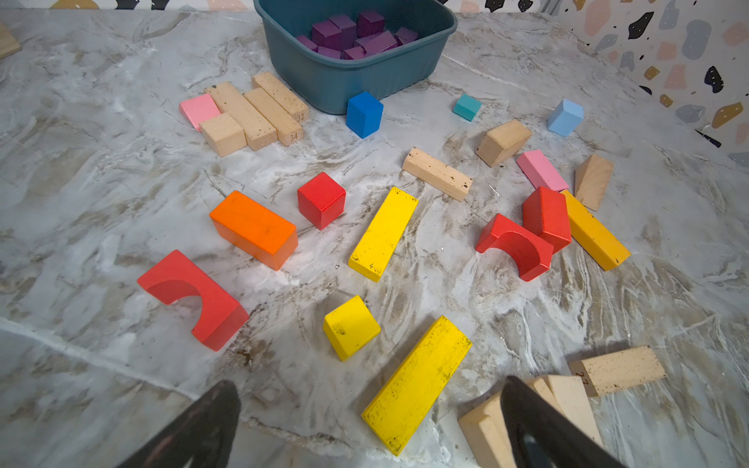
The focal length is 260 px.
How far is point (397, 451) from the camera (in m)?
0.156
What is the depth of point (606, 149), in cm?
38.6
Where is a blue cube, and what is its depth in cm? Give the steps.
Pixel: (365, 108)
Endpoints: (348, 101), (379, 127)
Size in the image = sqrt((379 - 348)**2 + (127 - 101)**2) = 40 px
Actual size ~ 4.3 cm
Distance from the camera = focal length * actual size / size in the image = 260 * 4.3 / 40 = 27.9 cm
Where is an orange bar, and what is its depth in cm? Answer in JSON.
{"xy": [248, 225], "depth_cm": 19.1}
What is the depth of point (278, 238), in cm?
19.1
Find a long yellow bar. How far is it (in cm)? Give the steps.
Pixel: (599, 242)
Endpoints: (577, 241), (598, 221)
Size in the image = sqrt((598 - 577)**2 + (241 - 221)**2) = 29 px
Actual size ~ 3.1 cm
Distance from the camera = focal length * actual size / size in the image = 260 * 3.1 / 29 = 27.8 cm
